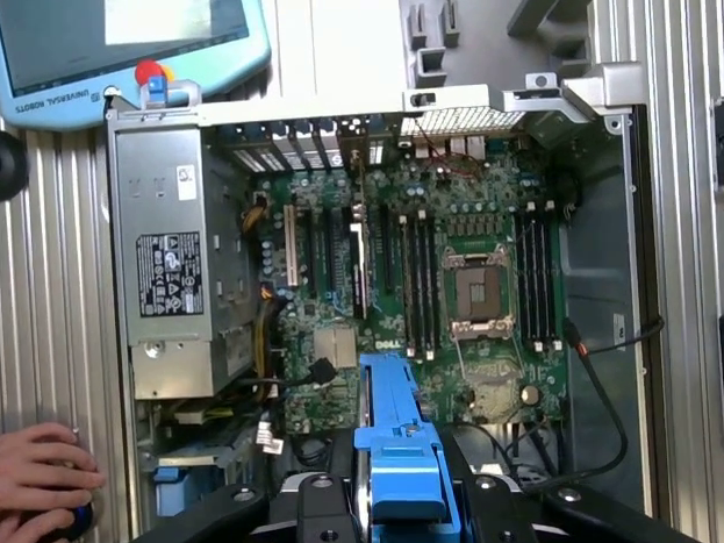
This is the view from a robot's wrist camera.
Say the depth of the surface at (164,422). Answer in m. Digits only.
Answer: 0.39
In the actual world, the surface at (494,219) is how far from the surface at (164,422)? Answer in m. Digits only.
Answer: 0.38
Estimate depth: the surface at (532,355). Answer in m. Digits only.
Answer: 0.50
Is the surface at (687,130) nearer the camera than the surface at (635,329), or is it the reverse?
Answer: surface at (635,329)
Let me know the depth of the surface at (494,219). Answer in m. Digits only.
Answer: 0.50
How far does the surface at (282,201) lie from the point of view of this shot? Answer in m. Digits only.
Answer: 0.50
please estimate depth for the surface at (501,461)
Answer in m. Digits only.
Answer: 0.51
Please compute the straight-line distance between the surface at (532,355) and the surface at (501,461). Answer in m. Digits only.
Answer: 0.13
